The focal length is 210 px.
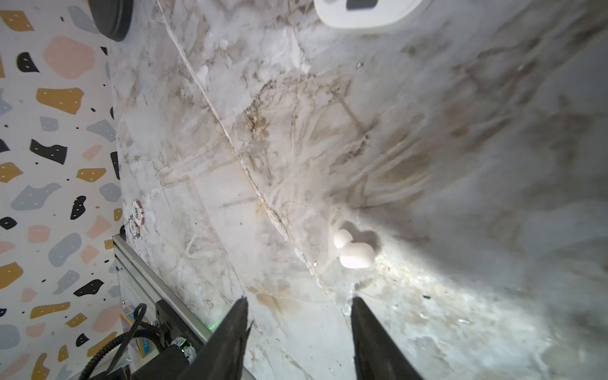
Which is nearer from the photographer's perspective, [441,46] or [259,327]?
[441,46]

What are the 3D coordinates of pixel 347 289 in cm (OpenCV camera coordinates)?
(3.3, 6.5, 14.7)

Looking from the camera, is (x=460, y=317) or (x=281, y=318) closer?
(x=460, y=317)

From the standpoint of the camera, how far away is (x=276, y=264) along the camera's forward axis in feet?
0.60

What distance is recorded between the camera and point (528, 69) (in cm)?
8.5

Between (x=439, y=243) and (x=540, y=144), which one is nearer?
(x=540, y=144)

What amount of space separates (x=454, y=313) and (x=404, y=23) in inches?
5.58

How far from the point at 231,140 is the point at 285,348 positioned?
18.2 centimetres

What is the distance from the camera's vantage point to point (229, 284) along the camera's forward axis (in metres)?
0.23

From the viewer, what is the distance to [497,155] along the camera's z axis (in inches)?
3.69

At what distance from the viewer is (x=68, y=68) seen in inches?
13.48

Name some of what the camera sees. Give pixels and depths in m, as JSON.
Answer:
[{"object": "white earbuds", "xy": [357, 256], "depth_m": 0.135}]

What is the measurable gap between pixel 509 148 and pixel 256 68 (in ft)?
0.52

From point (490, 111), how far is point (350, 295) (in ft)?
0.40

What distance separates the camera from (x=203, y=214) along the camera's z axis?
237mm

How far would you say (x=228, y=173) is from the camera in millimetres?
201

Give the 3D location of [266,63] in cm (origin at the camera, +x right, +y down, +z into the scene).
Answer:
(-2.5, -8.7, 15.8)

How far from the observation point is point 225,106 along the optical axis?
0.624 feet
